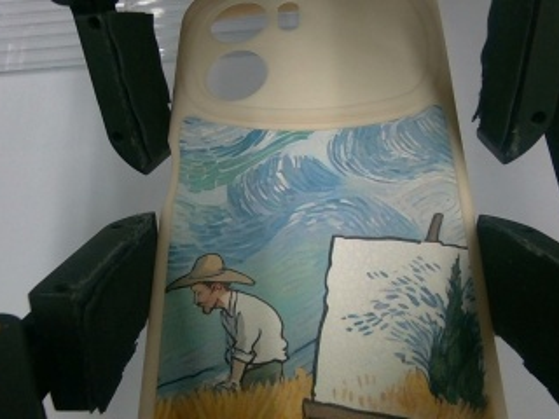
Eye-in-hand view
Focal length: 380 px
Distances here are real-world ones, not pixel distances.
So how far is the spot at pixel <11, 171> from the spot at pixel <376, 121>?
about 9.4 in
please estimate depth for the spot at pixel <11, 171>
about 9.2 in
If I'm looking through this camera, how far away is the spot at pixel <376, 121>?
about 3.6 in
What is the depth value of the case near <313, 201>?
about 3.3 in
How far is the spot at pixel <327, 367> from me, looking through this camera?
about 2.9 in
